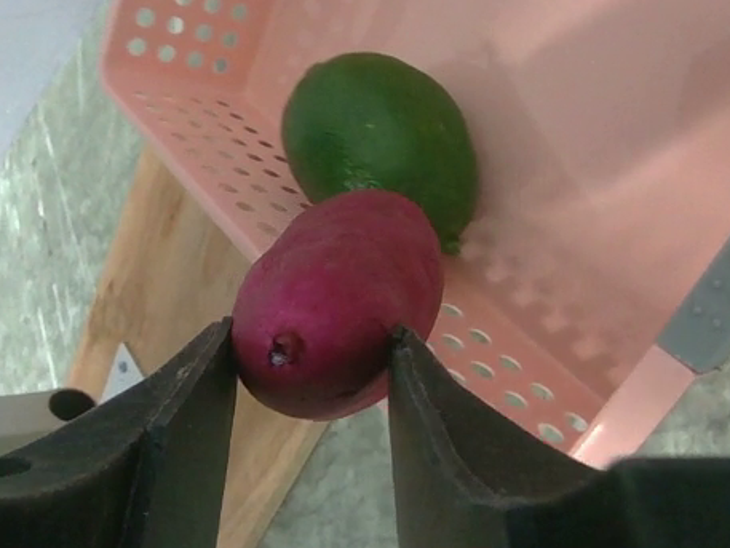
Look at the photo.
Is point [401, 266] nearer to the camera than point [489, 440], or the other way round?
point [489, 440]
How far off is point [416, 237] from whoever took this picture, in cm?
16.7
At what distance from the camera does point [593, 67] appear, in cm?
24.0
What is the distance between the camera and point [150, 0], in cm?
32.0
distance camera point [515, 299]
Measure in cm.
26.2
